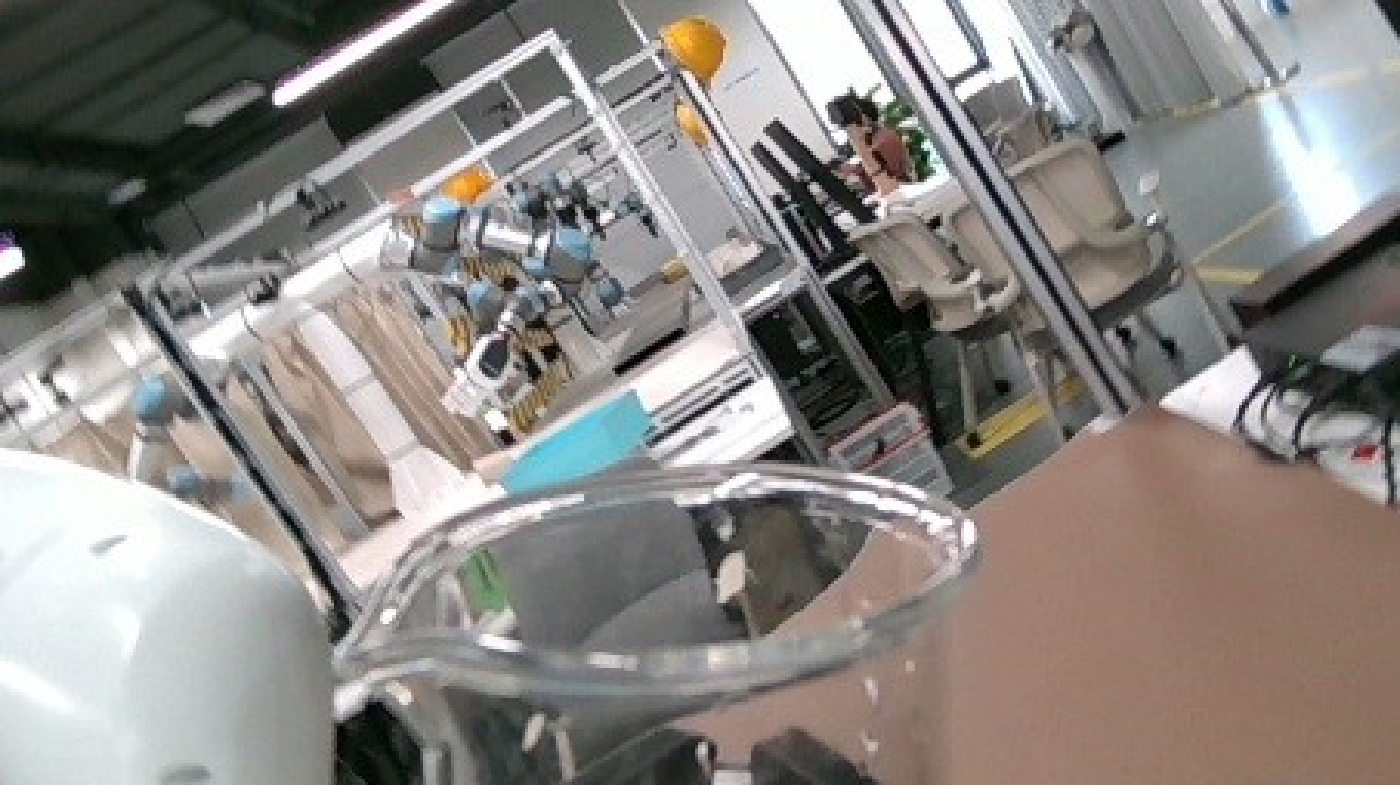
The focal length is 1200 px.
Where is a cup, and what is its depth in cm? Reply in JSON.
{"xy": [669, 681], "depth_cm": 8.9}
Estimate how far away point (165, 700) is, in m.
0.330
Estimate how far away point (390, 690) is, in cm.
9.8
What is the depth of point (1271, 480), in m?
0.994
